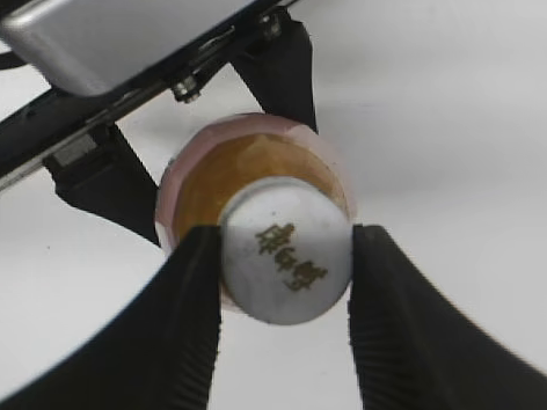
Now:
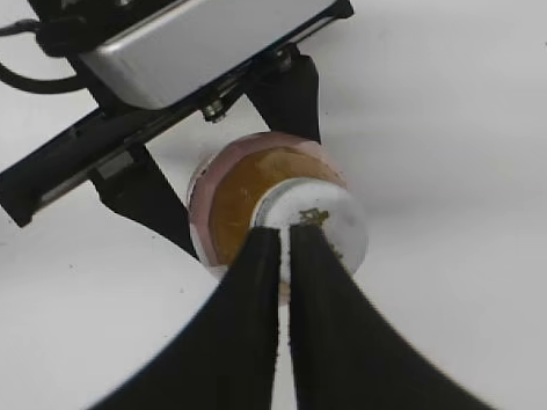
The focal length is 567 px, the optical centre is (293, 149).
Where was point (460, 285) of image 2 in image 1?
[473, 269]
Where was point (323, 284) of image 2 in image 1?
on the gripper
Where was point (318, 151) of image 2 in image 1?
[307, 139]
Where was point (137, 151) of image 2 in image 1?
[100, 134]
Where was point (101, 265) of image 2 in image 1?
[82, 247]
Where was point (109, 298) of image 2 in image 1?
[92, 282]
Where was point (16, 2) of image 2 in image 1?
out of view
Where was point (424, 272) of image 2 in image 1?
[434, 255]
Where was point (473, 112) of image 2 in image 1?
[493, 81]
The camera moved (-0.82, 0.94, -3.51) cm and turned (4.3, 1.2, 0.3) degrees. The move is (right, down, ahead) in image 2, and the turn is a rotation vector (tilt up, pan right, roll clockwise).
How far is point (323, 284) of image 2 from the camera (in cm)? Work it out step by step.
Same point in image 1: it moves with the camera, so can't triangulate
Estimated depth ~ 9.2 cm
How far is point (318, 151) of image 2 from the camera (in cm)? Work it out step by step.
Same point in image 1: (307, 139)
Lens distortion: small
Without the rotation = (307, 139) rotated by (-4.3, -1.2, -0.3) degrees = (295, 182)
Parallax in y = 182 - 151 = 31 px
Pixels from centre = 182 - 149 = 33 px
Depth = (focal length * move down - pixels from centre * move ahead) / parallax = (567 * 0.94 - 33 * (-3.51)) / 31 = (532.98 - (-115.83)) / 31 = 648.81 / 31 = 20.9 cm
